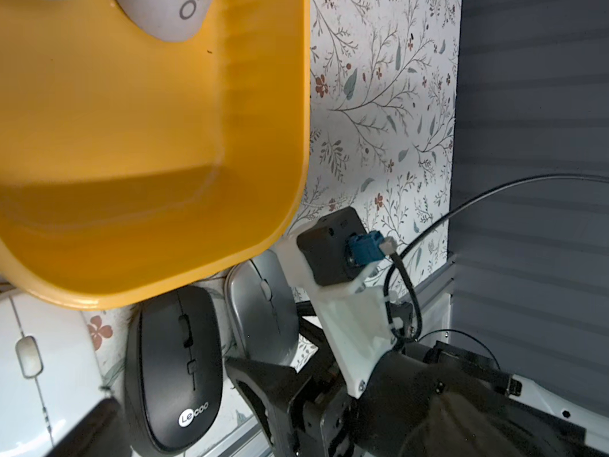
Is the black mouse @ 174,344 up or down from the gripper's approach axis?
down
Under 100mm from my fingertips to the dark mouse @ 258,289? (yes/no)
no
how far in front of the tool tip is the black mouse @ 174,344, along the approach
around 0.097m
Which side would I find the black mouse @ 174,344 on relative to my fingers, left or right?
left
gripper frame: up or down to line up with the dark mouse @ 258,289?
down
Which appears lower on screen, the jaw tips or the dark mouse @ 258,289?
the jaw tips
